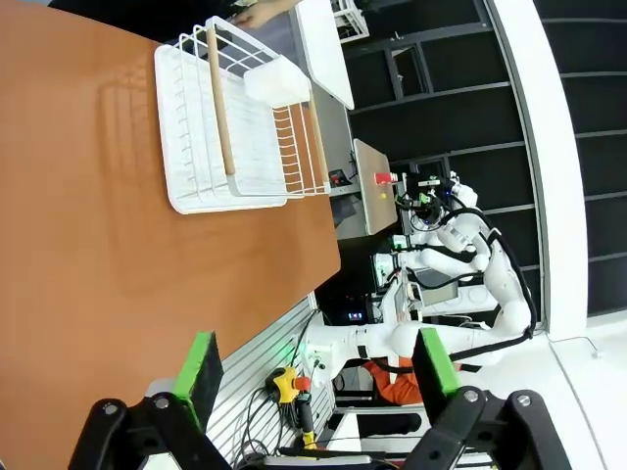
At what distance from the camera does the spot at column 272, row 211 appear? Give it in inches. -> That's 34.2 inches.
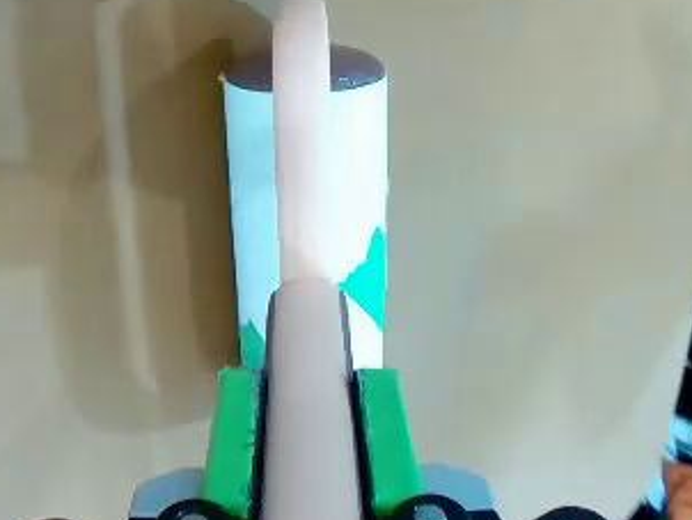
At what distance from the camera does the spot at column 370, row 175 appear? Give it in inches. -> That's 7.2 inches.
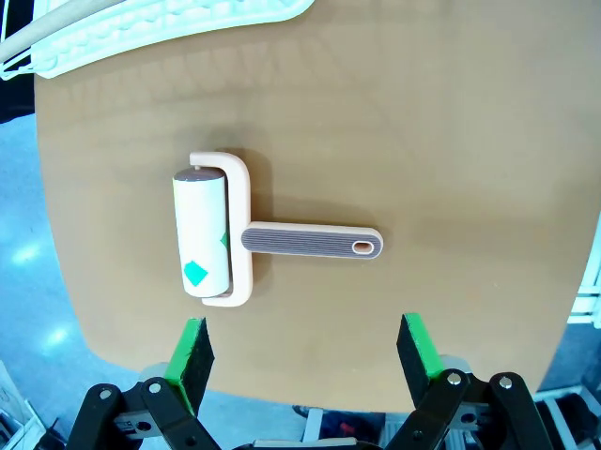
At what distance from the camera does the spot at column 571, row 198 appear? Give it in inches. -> That's 9.1 inches.
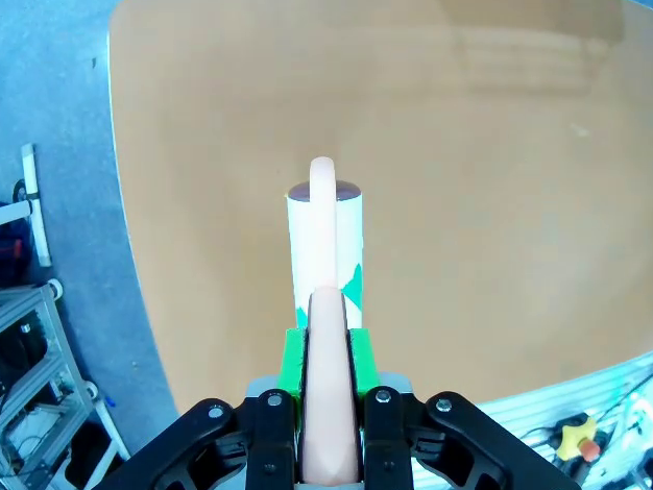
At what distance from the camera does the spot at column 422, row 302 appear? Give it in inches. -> That's 17.7 inches.
